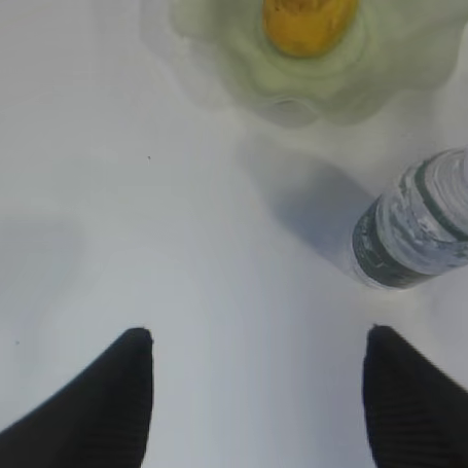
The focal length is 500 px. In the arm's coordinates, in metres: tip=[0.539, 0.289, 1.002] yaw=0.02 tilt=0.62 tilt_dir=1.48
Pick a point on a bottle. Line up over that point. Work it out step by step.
Bottle: pixel (454, 203)
Going straight down, the gripper lands at: (227, 361)
Error right in the image ≈ 0.095 m
Error up in the image ≈ 0.070 m
Image right, in the arm's axes = (cos(yaw), sin(yaw)) = (cos(0.02), sin(0.02)) = (1.000, 0.020)
Image up, in the arm's axes = (-sin(yaw), cos(yaw)) = (-0.020, 1.000)
Move = error right · image right + error up · image up = 0.095 · (1.000, 0.020) + 0.070 · (-0.020, 1.000) = (0.094, 0.072) m
New position = tip + move = (0.539, 0.289) + (0.094, 0.072) = (0.633, 0.361) m
Distance to move = √(0.094² + 0.072²) = 0.118 m
Lined up to begin with (within 0.02 m)? 0.118 ≥ 0.02, so no
